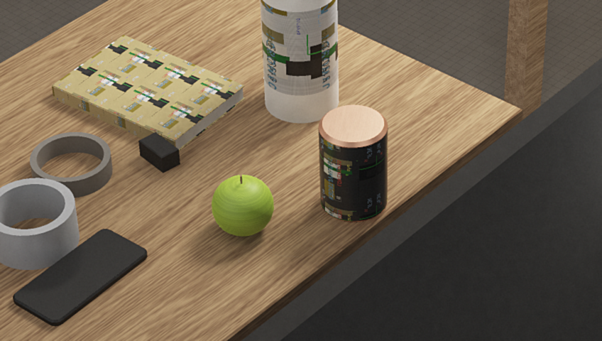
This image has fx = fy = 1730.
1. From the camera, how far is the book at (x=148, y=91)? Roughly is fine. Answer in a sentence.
The distance from the camera to the book at (x=148, y=91) comes out to 2.1 m.
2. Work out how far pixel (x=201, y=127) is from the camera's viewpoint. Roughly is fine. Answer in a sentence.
In camera coordinates, pixel (x=201, y=127) has a depth of 2.0 m.
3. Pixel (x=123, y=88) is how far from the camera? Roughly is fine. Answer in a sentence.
Relative to the camera, pixel (x=123, y=88) sits at a depth of 2.1 m.
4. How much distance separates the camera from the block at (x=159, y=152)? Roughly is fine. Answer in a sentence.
From the lens, the block at (x=159, y=152) is about 2.0 m away.
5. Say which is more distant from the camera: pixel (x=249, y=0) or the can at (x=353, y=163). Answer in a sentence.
Between pixel (x=249, y=0) and the can at (x=353, y=163), the more distant from the lens is pixel (x=249, y=0).
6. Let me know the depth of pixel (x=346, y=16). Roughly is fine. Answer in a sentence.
Pixel (x=346, y=16) lies at roughly 3.8 m from the camera.
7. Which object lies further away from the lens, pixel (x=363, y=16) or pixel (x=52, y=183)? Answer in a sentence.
From the camera's viewpoint, the farther of pixel (x=363, y=16) and pixel (x=52, y=183) is pixel (x=363, y=16).
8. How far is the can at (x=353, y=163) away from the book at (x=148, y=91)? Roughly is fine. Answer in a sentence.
The distance from the can at (x=353, y=163) to the book at (x=148, y=91) is 0.3 m.
